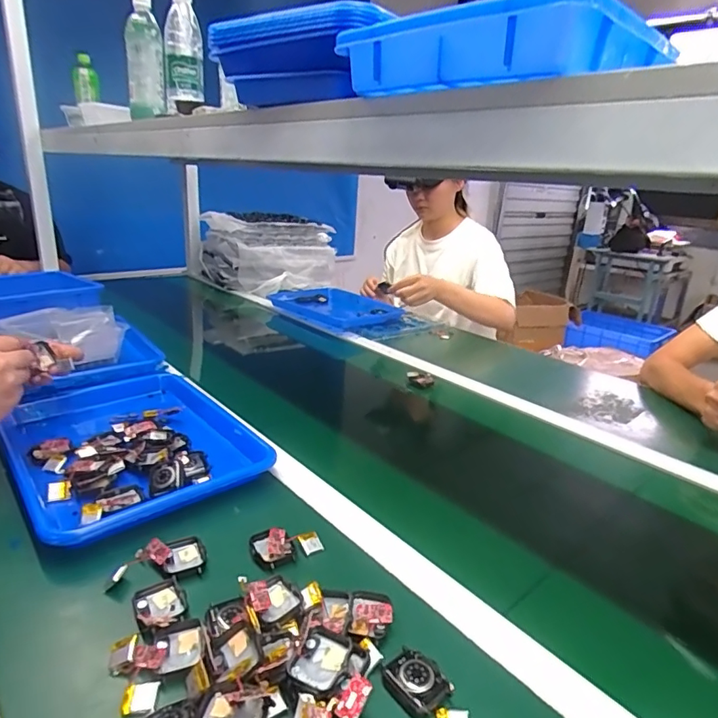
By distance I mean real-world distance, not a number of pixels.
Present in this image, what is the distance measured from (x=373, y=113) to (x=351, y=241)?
2.19m

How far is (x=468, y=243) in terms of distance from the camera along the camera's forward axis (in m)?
1.36

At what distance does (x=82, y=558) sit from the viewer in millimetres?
458

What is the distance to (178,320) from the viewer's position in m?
1.59

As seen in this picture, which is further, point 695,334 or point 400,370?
point 400,370

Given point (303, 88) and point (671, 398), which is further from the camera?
point (671, 398)

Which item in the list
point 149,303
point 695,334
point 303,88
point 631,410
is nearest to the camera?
point 303,88

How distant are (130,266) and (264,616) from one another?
6.341 feet

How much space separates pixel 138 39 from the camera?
89.9 cm

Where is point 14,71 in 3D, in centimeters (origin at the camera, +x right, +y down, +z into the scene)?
(-73.1, -60.8, 105.6)

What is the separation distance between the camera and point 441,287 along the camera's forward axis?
1163 mm

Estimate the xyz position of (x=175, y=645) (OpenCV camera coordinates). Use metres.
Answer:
(-0.140, 0.219, 0.381)

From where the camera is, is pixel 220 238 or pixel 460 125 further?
pixel 220 238

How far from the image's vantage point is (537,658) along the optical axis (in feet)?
1.28

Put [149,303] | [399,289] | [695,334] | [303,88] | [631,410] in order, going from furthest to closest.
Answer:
[149,303]
[399,289]
[695,334]
[631,410]
[303,88]

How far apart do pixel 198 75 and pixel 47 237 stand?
2.779ft

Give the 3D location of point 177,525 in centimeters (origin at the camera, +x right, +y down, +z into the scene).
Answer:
(-18.5, 17.0, 50.9)

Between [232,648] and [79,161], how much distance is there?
1.61 metres

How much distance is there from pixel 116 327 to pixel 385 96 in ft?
2.12

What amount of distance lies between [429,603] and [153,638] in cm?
22.4

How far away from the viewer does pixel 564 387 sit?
1.14m

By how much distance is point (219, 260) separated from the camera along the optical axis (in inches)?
59.02

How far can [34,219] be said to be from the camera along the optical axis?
136.9 cm
